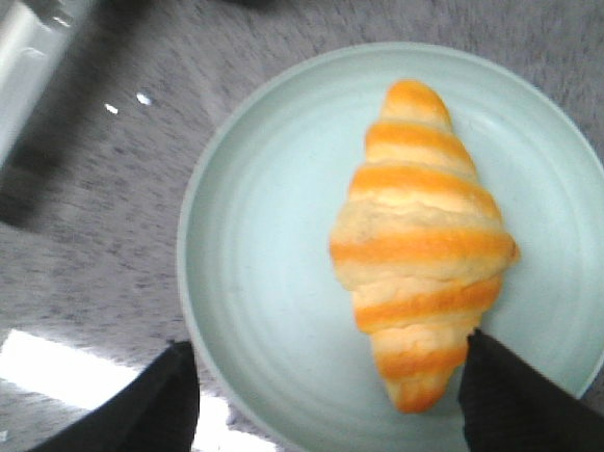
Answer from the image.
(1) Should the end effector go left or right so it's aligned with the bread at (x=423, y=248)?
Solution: right
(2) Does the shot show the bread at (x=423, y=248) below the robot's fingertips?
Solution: no
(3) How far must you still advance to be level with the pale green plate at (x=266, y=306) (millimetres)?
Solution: 117 millimetres
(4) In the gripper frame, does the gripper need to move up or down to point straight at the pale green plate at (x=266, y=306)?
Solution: down
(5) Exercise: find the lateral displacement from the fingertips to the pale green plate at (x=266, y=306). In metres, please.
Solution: left: 0.032 metres
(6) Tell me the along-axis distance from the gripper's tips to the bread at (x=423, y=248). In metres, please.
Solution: 0.099 metres
